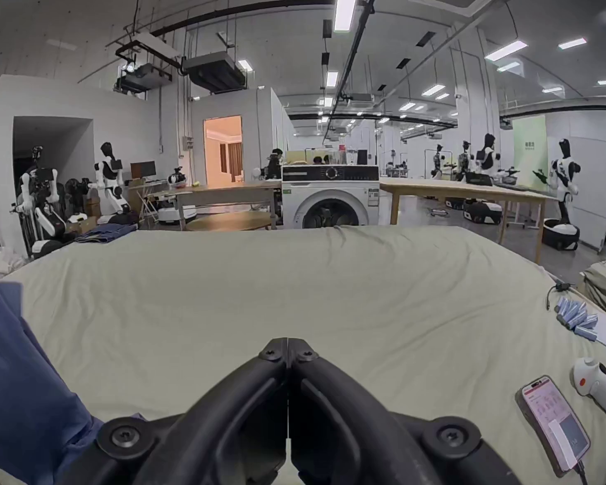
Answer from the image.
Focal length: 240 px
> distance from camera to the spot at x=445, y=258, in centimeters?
About 63.1 centimeters.
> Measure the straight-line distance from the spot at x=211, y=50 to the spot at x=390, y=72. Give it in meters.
About 6.230 meters.
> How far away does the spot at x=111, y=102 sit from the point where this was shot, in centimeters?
About 348.8 centimeters.
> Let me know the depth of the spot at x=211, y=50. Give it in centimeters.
About 526.1 centimeters.
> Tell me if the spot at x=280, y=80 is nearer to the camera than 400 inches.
Yes.
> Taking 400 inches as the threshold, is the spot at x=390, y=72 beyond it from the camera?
No.
